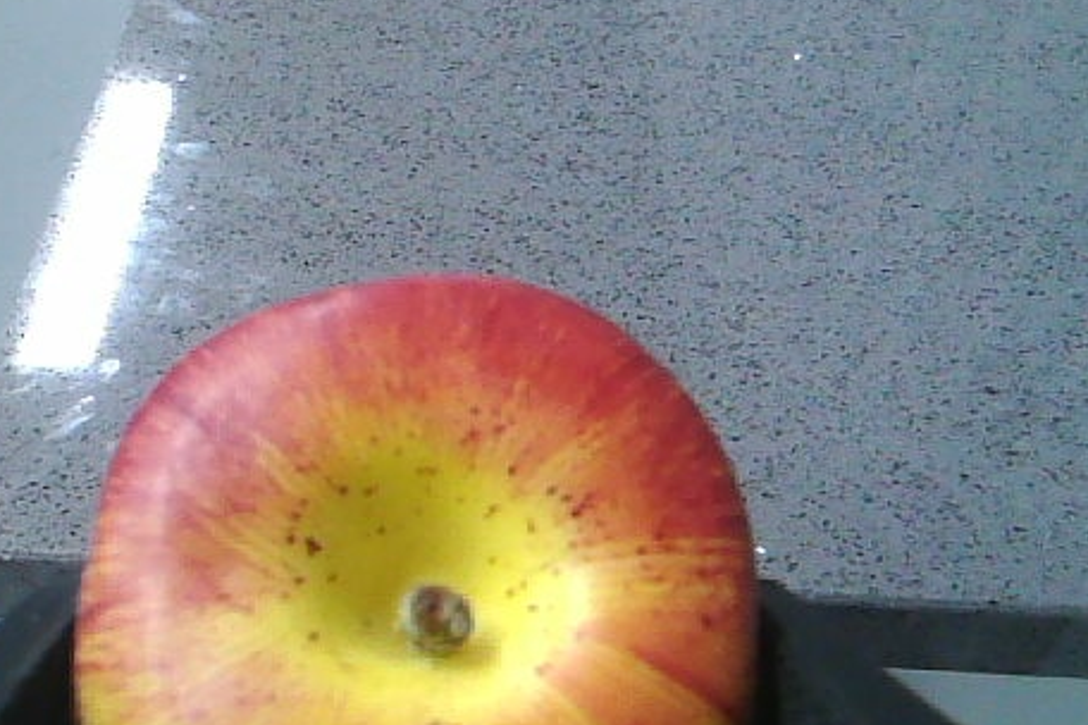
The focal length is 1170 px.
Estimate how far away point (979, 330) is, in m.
0.417
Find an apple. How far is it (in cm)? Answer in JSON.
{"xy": [416, 628], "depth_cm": 9.8}
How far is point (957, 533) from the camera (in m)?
0.361
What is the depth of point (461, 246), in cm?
44.6
